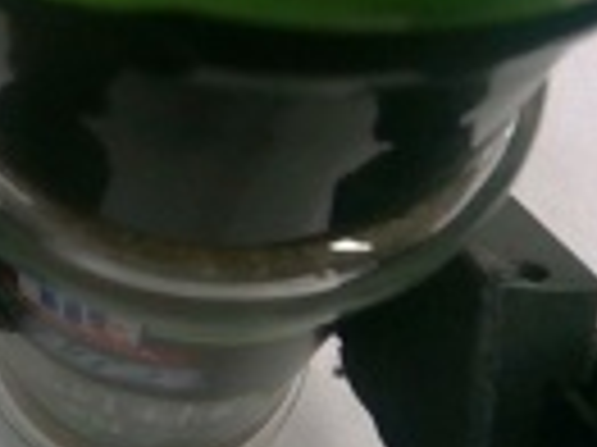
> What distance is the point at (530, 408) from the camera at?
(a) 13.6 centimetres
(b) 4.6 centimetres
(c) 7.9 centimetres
c
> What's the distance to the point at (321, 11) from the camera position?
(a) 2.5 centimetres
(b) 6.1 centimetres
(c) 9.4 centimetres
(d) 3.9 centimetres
d
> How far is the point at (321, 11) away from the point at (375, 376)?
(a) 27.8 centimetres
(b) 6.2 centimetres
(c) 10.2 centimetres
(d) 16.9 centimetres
b
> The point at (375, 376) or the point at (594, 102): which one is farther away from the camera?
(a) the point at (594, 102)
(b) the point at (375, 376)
a
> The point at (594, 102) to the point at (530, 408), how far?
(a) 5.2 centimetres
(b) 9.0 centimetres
b
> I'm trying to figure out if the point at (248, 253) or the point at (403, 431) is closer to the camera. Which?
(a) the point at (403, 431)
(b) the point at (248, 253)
b
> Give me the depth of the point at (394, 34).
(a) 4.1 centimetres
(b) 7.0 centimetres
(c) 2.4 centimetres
a
